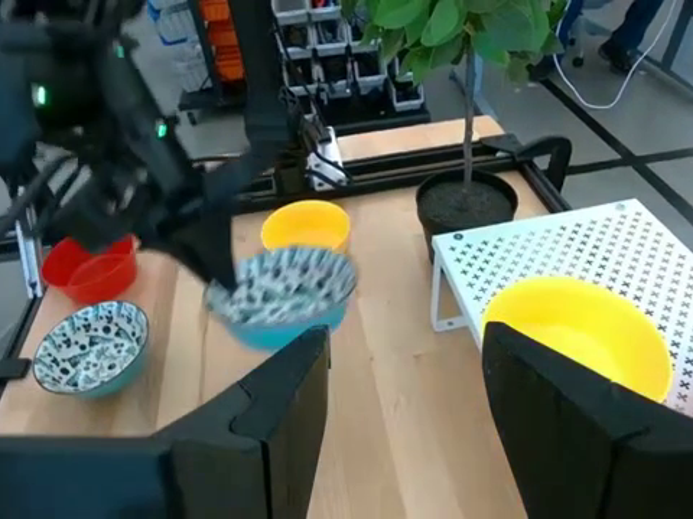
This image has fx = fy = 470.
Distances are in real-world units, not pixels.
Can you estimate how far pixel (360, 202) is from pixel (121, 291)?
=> Around 367 millimetres.
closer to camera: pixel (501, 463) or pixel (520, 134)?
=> Pixel (501, 463).
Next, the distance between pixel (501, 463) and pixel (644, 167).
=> Around 2157 millimetres.
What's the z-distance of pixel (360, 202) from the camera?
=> Around 739 millimetres.
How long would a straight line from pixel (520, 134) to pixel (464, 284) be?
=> Around 2251 millimetres.
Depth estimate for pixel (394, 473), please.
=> Around 431 millimetres.
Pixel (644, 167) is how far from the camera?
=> Around 2097 millimetres.
